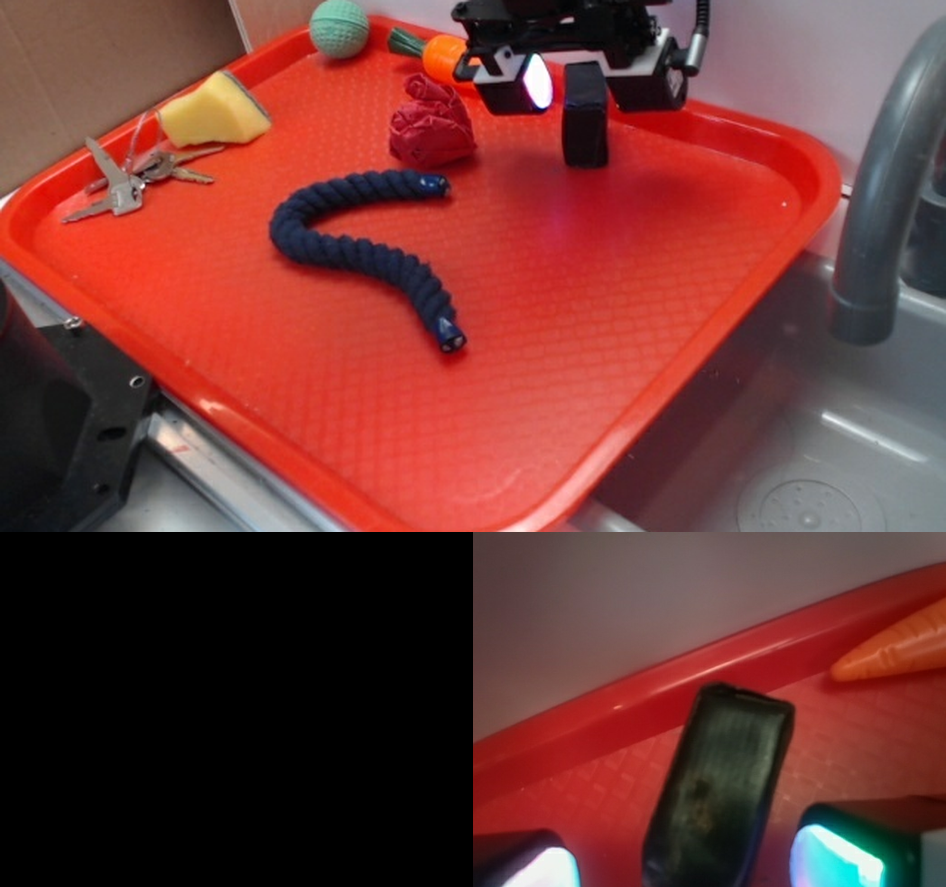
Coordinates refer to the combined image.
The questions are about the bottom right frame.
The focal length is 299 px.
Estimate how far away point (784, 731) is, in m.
0.06
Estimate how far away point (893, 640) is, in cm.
9.0
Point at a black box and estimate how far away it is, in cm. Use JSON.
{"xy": [721, 797], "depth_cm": 6.2}
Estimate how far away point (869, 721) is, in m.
0.10
